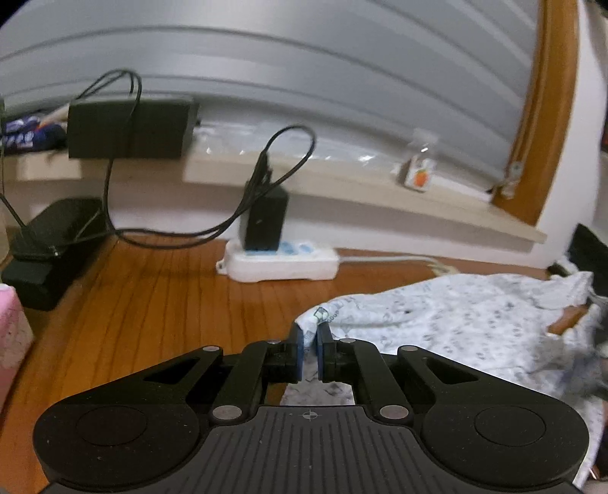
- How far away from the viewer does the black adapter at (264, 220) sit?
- about 28.4 cm
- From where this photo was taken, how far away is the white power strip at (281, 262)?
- about 30.3 cm
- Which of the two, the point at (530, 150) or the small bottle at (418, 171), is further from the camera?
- the point at (530, 150)
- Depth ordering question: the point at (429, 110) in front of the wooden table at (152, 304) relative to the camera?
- no
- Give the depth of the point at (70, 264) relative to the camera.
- about 20.2 cm
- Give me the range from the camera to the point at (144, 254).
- about 29.2 cm
